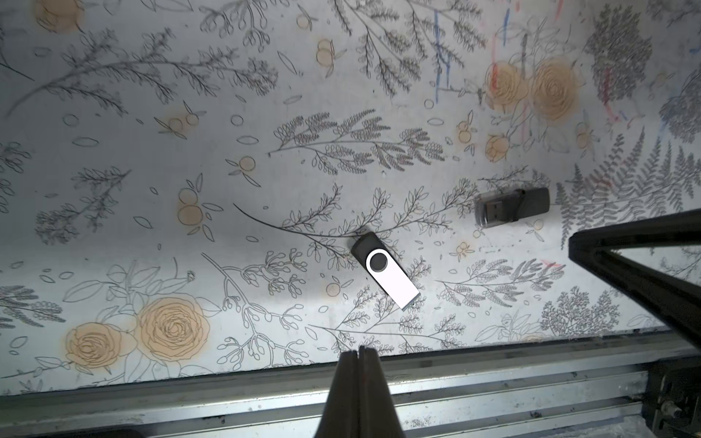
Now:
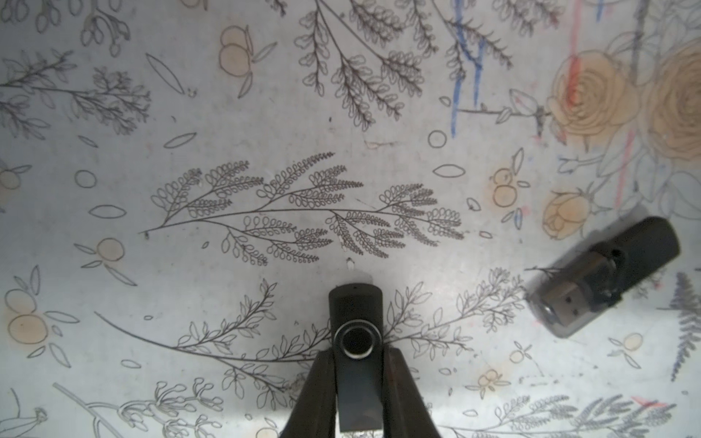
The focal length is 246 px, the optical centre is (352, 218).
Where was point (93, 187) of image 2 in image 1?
[240, 125]
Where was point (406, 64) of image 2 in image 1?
[412, 63]
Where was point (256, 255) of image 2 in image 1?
[331, 168]
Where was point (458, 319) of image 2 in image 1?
[443, 210]
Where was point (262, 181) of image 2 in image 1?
[336, 124]
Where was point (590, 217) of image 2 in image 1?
[509, 149]
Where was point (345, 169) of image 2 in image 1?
[381, 118]
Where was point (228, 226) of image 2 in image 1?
[316, 150]
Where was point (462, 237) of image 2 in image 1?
[444, 159]
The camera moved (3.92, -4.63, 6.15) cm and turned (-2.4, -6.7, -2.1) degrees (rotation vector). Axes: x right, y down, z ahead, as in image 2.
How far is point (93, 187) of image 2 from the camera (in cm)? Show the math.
Same point in image 1: (240, 125)
Lens distortion: small
Without the rotation = (240, 125) rotated by (2.4, 6.7, 2.1) degrees = (275, 114)
Disparity in x = 275 - 93 = 182 px
Pixels from centre = 275 - 352 = -77 px
Depth = (focal length × move right - pixels from centre × move ahead) / disparity = (246 × 3.92 - (-77) × 6.15) / 182 = (964.32 - (-473.55)) / 182 = 1437.87 / 182 = 7.9 cm
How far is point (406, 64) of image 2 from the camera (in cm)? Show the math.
Same point in image 1: (412, 63)
Lens distortion: small, but non-square pixels can throw off triangulation
Depth ≈ 7.7 cm
